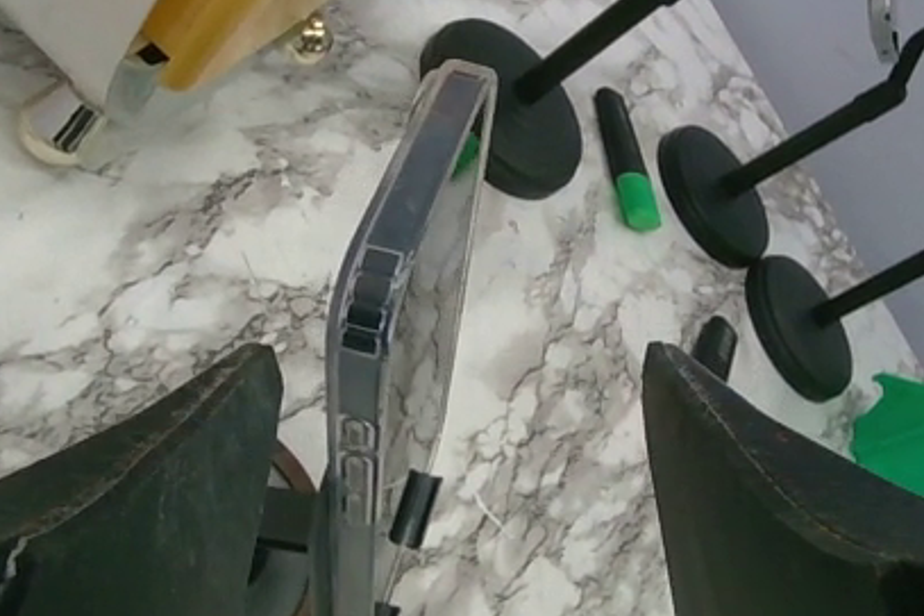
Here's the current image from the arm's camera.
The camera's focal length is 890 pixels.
1. The green marker on the left side of the tool? Reply YES or NO.
NO.
2. Tell me how much farther the gripper must advance to line up with the green marker. A rough figure will do.
12 inches.
